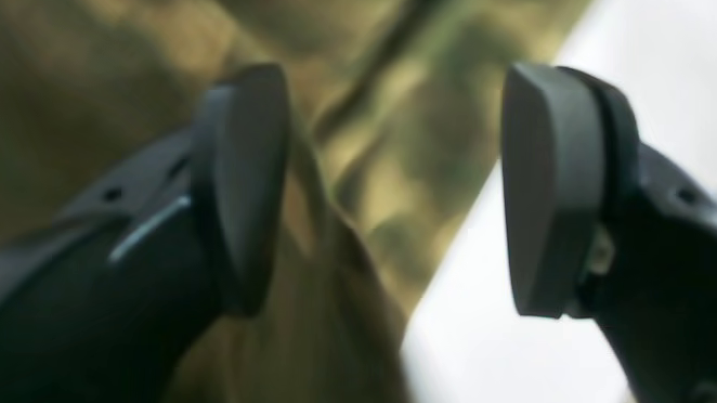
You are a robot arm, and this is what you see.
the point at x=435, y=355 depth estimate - 21.8 centimetres
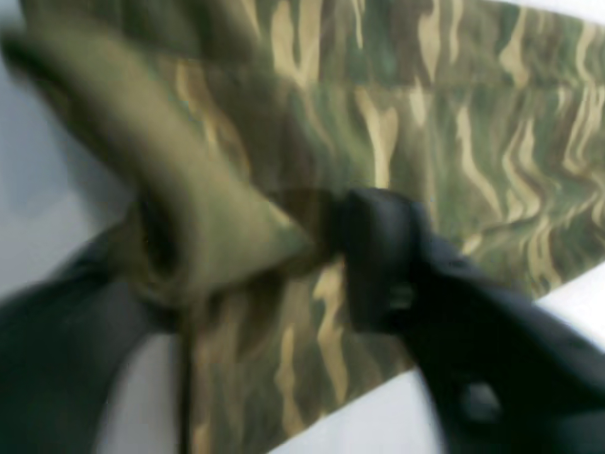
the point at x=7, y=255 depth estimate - 8.7 centimetres
